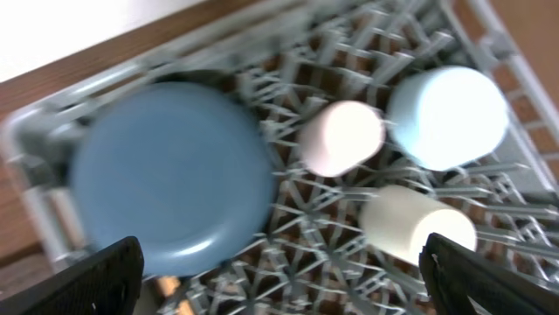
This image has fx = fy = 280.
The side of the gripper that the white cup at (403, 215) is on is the right.
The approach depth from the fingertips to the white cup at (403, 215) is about 14 cm.
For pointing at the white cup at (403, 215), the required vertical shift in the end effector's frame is down.
